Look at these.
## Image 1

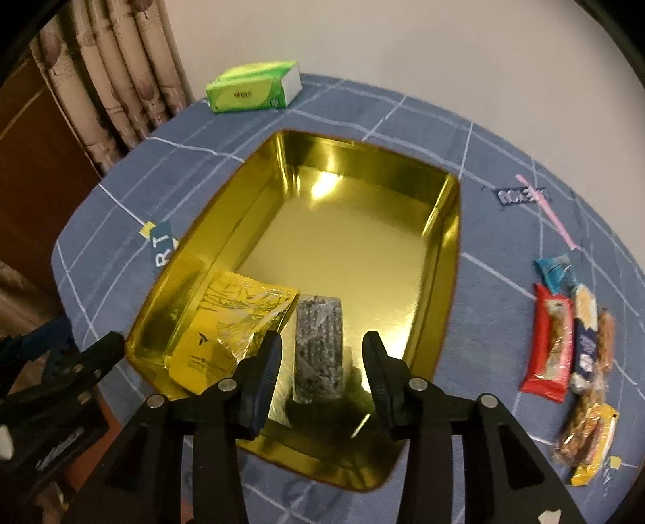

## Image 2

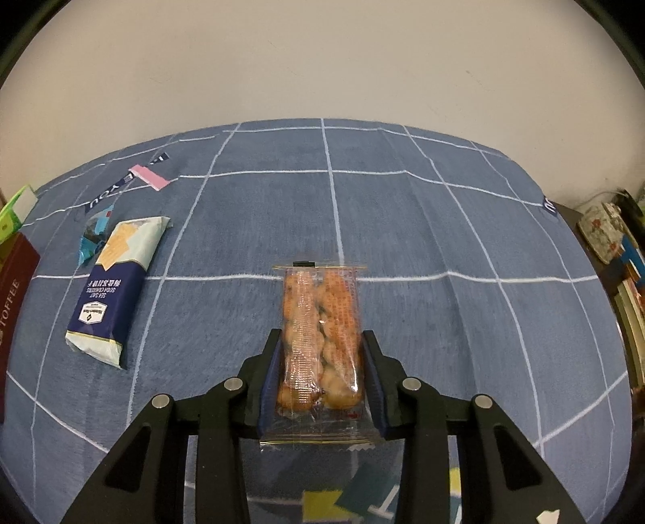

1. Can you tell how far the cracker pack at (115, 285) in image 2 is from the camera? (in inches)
5.0 inches.
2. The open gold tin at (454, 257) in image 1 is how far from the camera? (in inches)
5.7 inches.
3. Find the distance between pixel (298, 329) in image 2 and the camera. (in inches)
4.3 inches.
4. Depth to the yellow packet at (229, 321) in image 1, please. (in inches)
6.2 inches.
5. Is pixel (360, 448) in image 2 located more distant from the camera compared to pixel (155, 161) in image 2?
No.
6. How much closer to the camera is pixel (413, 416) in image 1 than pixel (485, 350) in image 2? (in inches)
2.3 inches.
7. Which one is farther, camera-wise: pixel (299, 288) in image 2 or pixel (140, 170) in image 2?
Pixel (140, 170) in image 2.
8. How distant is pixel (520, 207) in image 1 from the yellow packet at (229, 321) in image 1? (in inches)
13.2 inches.
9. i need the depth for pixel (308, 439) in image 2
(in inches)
3.3 inches.
